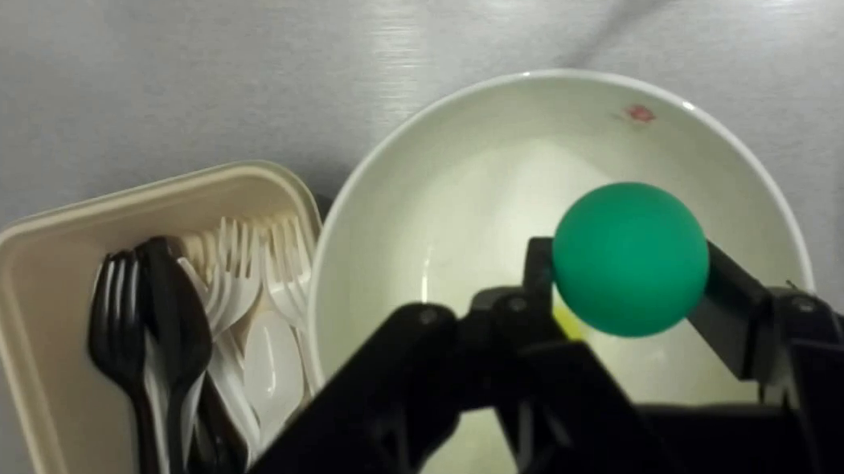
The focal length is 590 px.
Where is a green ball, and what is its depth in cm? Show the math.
Position in the image: (630, 242)
Opposite edges: (553, 259), (708, 259)
Apparent span = 708 - 553 = 155 px
Real span ≈ 3.8 cm
Depth = focal length * real span / apparent span = 590 * 3.8 / 155 = 14.5 cm
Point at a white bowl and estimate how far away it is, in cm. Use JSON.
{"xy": [466, 185], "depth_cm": 25.7}
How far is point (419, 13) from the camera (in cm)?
27.5
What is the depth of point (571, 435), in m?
0.083
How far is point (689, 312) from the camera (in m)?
0.149
